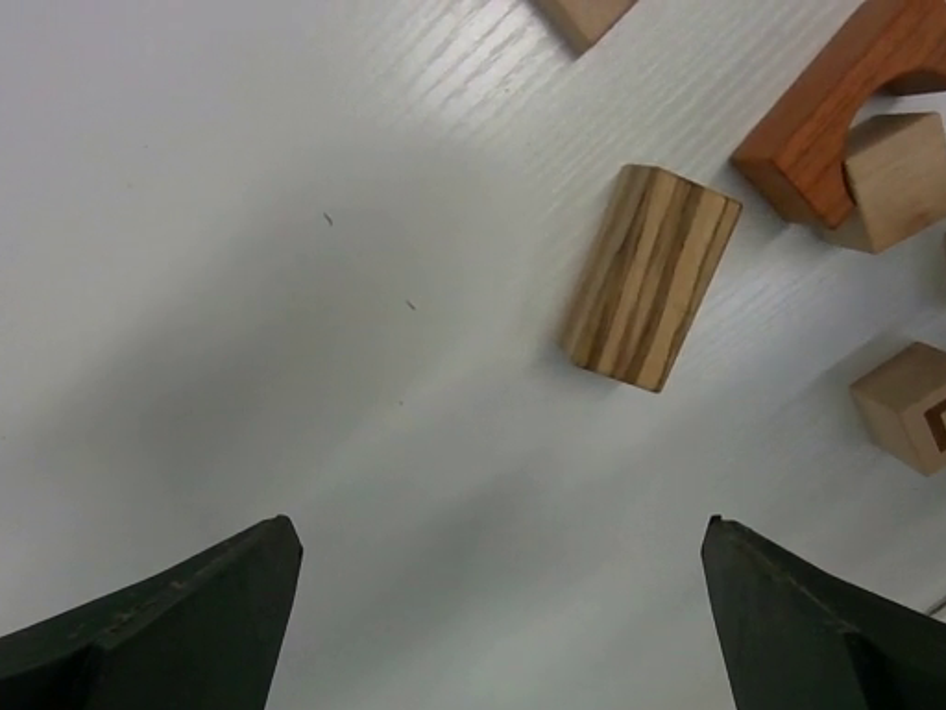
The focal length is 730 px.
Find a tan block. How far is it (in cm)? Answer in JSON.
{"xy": [664, 235], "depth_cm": 20.3}
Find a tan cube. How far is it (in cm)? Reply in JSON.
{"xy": [922, 402], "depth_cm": 23.5}
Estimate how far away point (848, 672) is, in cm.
8.1
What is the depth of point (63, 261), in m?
0.208
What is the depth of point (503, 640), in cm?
28.1
